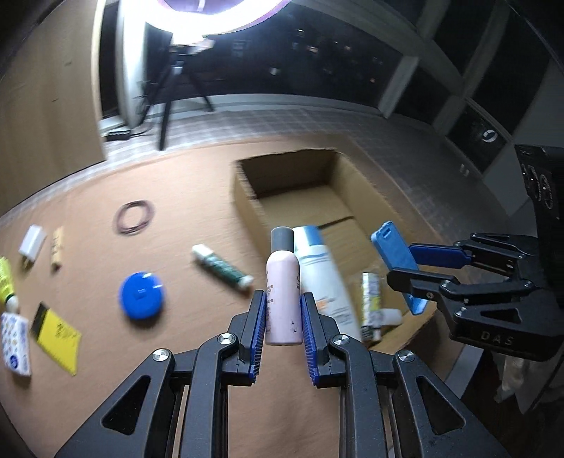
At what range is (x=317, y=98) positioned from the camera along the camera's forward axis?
0.58 metres

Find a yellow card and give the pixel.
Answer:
[58, 336]

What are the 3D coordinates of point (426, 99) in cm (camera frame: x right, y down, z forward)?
(78.2, -76.7, 80.1)

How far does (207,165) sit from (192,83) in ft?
0.73

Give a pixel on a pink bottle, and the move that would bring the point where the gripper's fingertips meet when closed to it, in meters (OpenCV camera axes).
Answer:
[283, 292], offset (0.000, -0.007, -0.019)

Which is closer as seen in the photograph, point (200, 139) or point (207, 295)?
point (207, 295)

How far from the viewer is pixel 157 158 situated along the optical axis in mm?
299

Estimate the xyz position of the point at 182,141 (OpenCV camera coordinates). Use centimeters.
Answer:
(-18.8, -18.4, 34.2)

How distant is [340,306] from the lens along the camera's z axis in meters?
0.20

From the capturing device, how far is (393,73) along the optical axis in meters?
0.59

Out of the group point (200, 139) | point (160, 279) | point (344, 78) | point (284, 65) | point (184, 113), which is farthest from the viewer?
point (344, 78)

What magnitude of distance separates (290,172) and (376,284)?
19.0 centimetres

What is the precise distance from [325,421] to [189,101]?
2.057 feet

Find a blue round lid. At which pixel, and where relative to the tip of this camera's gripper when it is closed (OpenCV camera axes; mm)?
(141,294), offset (-140, 19, 46)

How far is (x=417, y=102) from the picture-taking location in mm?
797

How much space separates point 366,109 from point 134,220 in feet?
2.79

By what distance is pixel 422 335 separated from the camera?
23.7cm

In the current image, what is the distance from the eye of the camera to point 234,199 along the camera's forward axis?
0.27m

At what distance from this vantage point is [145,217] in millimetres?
238

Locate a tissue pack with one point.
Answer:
(14, 344)

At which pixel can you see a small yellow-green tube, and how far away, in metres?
[370, 292], 0.233 metres

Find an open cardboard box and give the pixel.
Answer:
(247, 208)

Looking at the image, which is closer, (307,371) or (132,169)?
(307,371)
